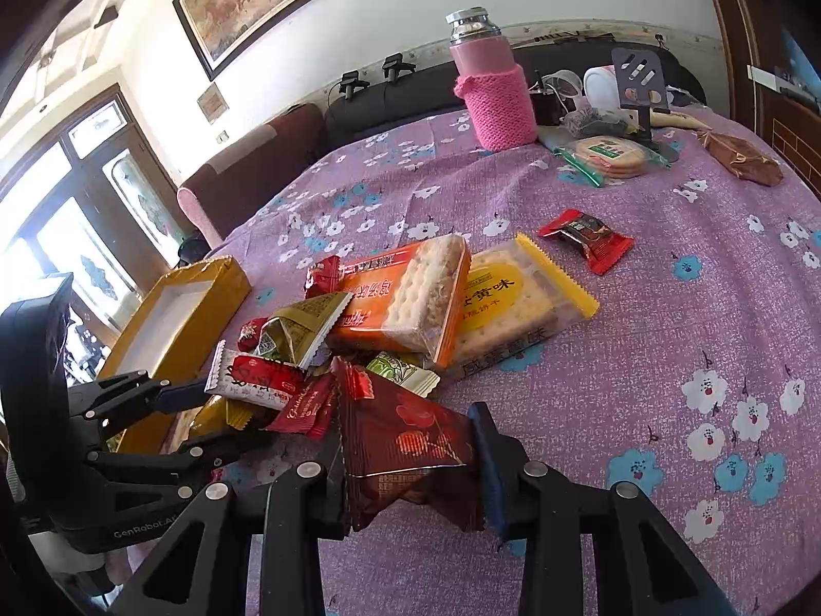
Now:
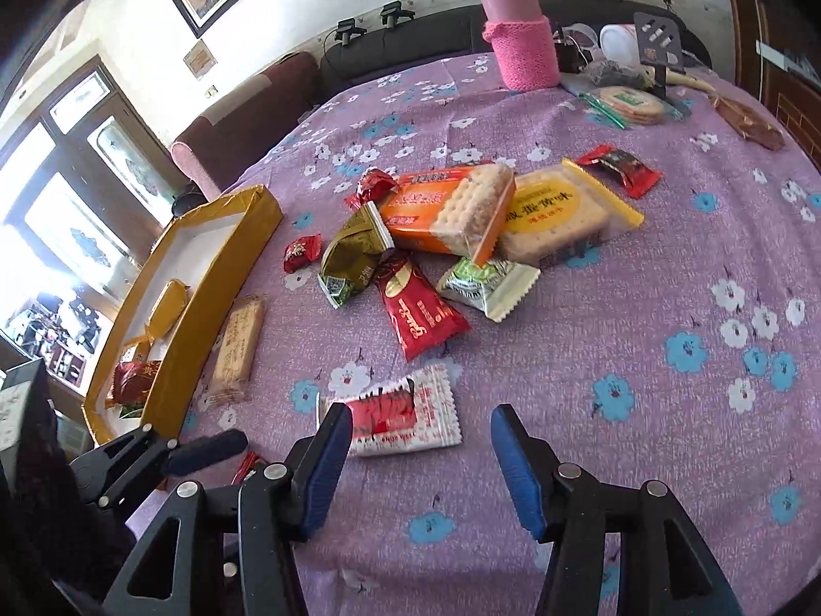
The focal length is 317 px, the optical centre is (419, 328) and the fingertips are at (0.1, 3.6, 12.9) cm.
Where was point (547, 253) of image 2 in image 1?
[472, 358]
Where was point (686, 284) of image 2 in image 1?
[648, 384]
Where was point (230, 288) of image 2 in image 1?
[195, 359]
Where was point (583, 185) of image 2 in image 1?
[532, 267]
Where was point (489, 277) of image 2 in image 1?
[387, 381]
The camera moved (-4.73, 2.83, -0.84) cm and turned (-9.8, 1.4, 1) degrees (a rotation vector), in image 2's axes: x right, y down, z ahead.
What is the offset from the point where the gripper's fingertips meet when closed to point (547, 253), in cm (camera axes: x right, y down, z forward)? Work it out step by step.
Same point in image 1: (472, 358)
Lens distortion: too large to triangulate
Depth ≈ 15.6 cm
Right of the camera ≈ 6.8 cm
Down from the camera ≈ -4.0 cm
Offset = (right, down, depth) - fingertips = (6.8, -4.0, 15.6) - (0.1, 3.6, 12.9) = (6.7, -7.6, 2.7) cm
Between the fingers? no
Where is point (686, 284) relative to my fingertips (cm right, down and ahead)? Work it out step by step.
Same point in image 1: (648, 384)
Lens distortion: too large to triangulate
Depth ≈ 13.0 cm
Right of the camera ≈ 15.0 cm
Down from the camera ≈ -2.5 cm
Offset = (right, down, depth) - fingertips = (15.0, -2.5, 13.0) - (0.1, 3.6, 12.9) = (14.9, -6.1, 0.1) cm
Between the fingers? no
